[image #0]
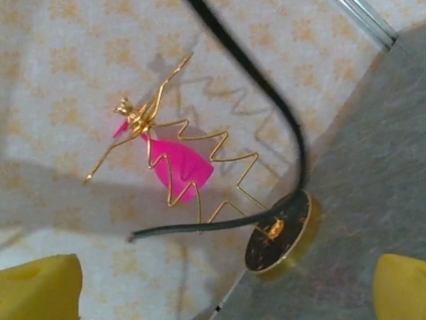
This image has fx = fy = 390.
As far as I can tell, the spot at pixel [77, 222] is 70 cm from the camera.
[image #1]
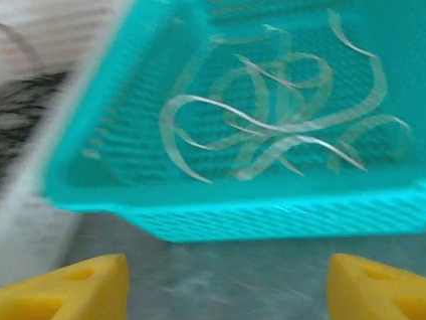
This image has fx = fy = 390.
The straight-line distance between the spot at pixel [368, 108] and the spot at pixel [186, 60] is 20 cm.
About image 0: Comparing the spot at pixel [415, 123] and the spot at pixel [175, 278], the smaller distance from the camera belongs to the spot at pixel [415, 123].
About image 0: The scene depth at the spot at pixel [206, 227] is 72 cm.
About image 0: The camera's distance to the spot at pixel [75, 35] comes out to 68 cm.
